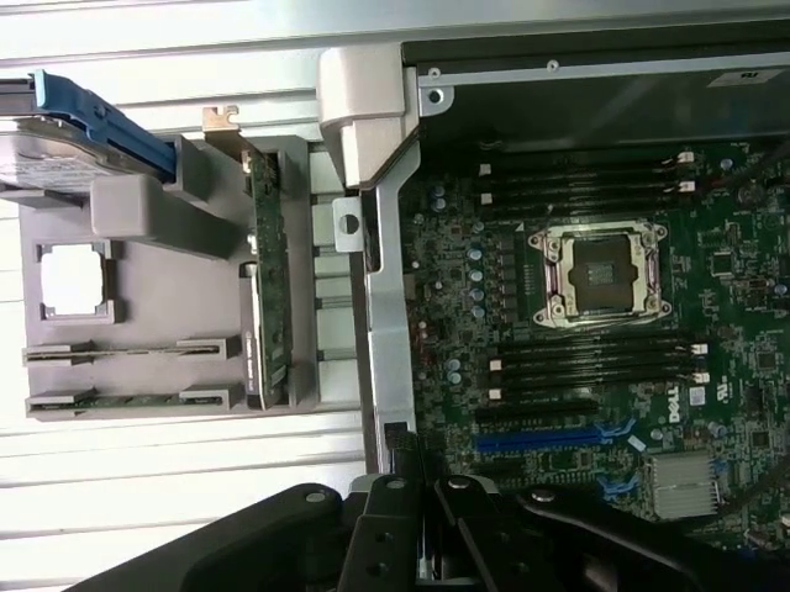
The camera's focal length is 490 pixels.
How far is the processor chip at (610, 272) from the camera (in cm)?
36.1
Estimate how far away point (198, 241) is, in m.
0.301
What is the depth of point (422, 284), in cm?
35.3
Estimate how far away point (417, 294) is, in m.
0.353
